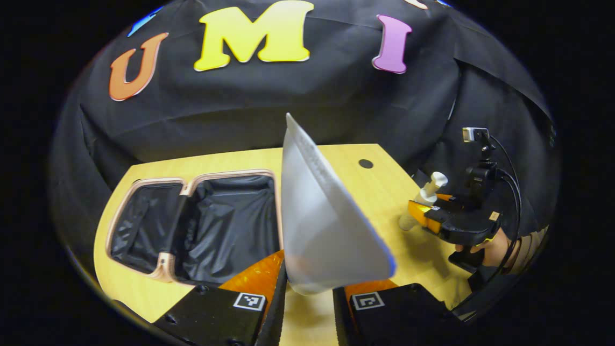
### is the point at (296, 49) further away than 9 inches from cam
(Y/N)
Y.

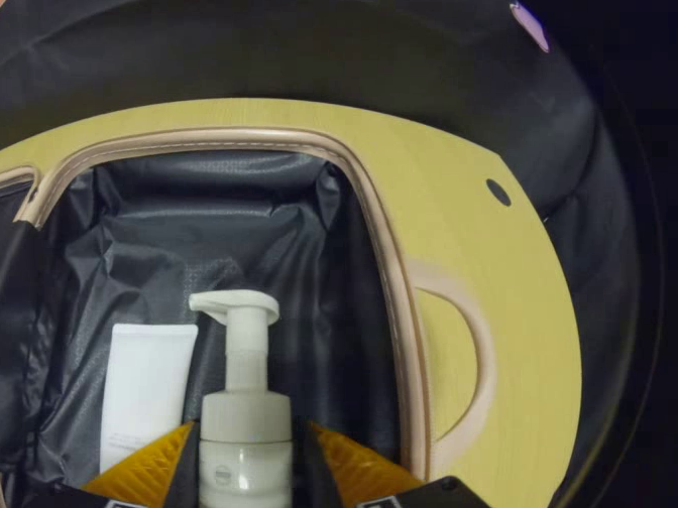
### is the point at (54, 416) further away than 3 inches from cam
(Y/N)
Y.

